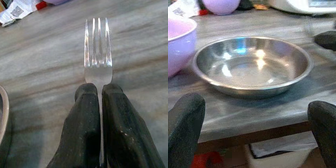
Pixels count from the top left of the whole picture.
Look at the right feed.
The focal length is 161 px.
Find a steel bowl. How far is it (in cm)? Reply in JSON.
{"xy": [252, 65], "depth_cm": 25.3}
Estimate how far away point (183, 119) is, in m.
0.070
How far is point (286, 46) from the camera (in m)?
0.255
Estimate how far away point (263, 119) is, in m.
0.178
